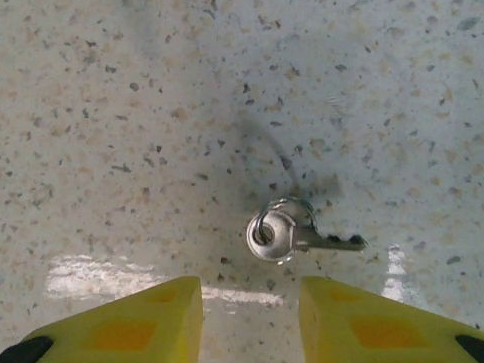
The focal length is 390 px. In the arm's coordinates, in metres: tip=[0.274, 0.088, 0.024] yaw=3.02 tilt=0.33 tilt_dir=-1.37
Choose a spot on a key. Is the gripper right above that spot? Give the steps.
Key: pixel (299, 236)
Going straight down, the gripper lands at: (255, 267)
Offset right in the picture ≈ 0.011 m
Offset up in the picture ≈ 0.009 m
Picture right, in the arm's axes = (cos(yaw), sin(yaw)) = (cos(3.02), sin(3.02)) = (-0.993, 0.121)
Picture up, in the arm's axes = (-sin(yaw), cos(yaw)) = (-0.121, -0.993)
Move = offset right × picture right + offset up × picture up = 0.011 × (-0.993, 0.121) + 0.009 × (-0.121, -0.993) = (-0.012, -0.008) m
Goal = tip + move = (0.274, 0.088) + (-0.012, -0.008) = (0.262, 0.080) m
Length of the move = √((-0.012)² + (-0.008)²) = 0.014 m
Lined up (within 0.02 m)? 0.014 < 0.02, so yes
